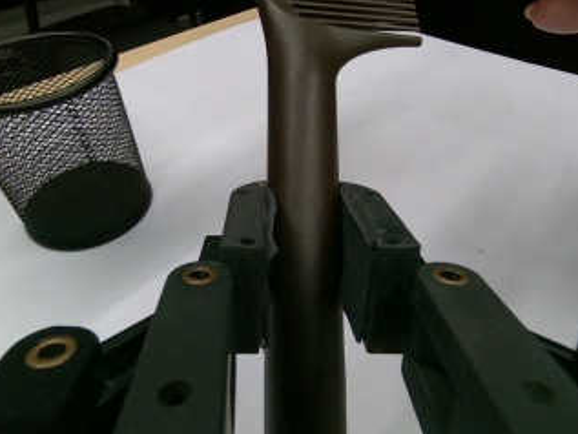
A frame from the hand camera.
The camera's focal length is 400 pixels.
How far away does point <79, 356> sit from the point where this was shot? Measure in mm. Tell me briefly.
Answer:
I'd estimate 57 mm.
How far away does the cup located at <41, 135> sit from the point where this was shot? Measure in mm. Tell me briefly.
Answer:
I'd estimate 180 mm.
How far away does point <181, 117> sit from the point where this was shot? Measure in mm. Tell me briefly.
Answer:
I'd estimate 339 mm.
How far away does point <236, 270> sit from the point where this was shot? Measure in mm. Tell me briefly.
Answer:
I'd estimate 75 mm.
